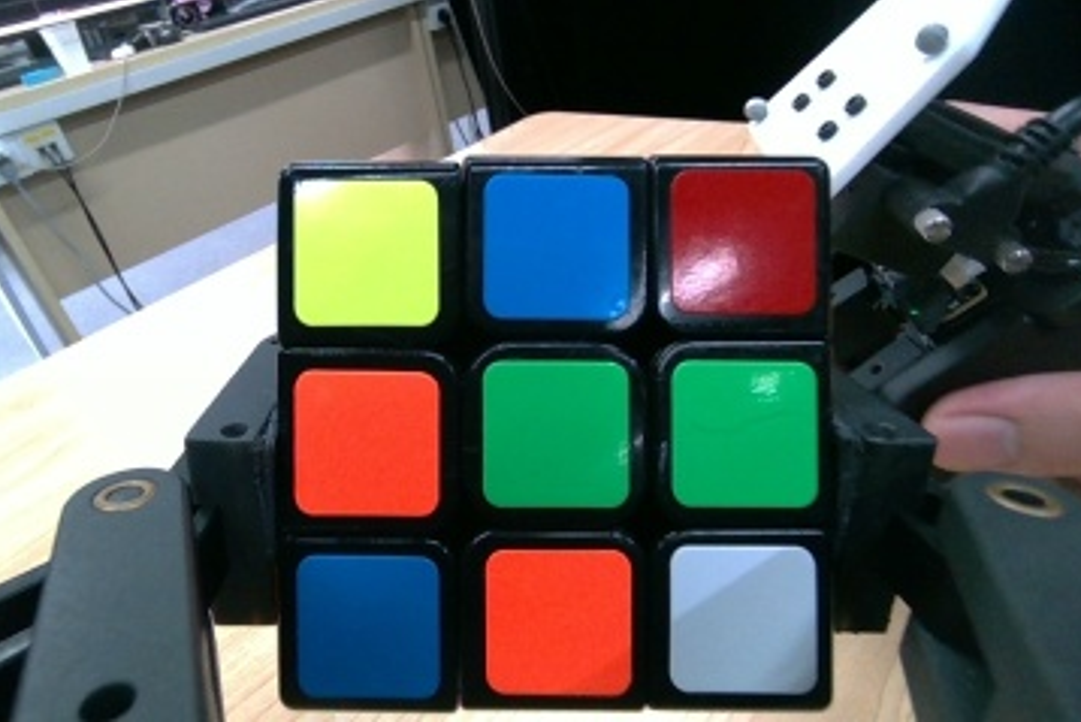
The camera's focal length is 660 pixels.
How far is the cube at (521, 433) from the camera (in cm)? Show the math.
True span ~ 6.0 cm
Endpoints: (279, 433), (828, 433)
Span in pixels = 828 - 279 = 549 px
Depth = focal length * true span / span in pixels = 660 * 6.0 / 549 = 7.2 cm
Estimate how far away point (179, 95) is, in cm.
145.6
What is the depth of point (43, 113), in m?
1.298
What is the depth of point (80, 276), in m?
1.445
